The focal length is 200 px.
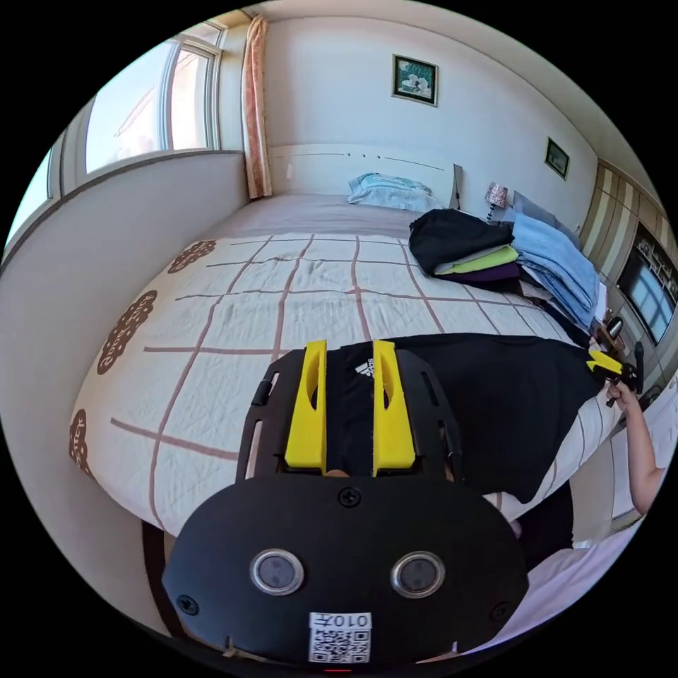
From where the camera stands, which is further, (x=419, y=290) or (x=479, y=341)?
(x=419, y=290)

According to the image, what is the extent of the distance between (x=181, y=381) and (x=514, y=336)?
2.742 feet

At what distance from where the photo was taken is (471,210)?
182.9 centimetres

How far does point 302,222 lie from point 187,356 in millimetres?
988

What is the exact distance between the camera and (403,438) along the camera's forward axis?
2.68 inches

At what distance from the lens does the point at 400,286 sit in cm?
59.3

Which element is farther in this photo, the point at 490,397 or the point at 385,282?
the point at 385,282

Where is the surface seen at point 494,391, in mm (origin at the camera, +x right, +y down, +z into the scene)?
(296, 90, 310)

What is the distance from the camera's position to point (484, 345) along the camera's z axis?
382 millimetres

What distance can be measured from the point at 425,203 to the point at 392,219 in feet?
2.259

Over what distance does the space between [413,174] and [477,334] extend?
7.378ft

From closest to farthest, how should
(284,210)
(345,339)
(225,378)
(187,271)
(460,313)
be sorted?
(225,378), (345,339), (460,313), (187,271), (284,210)

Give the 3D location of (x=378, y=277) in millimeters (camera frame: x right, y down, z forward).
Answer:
(124, -223, 622)

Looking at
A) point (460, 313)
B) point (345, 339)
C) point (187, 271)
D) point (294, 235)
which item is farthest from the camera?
point (294, 235)

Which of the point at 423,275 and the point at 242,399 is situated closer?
the point at 242,399

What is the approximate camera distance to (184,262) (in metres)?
0.717

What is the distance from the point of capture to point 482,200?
1723 millimetres

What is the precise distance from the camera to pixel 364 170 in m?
1.618

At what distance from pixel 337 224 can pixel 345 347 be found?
36.91 inches

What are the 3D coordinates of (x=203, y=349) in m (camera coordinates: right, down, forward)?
(-0.327, 0.009, 0.405)

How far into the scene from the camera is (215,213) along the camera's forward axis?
111.2 centimetres

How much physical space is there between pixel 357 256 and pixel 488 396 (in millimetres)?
639

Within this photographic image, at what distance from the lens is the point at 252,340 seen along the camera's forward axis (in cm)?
43.3
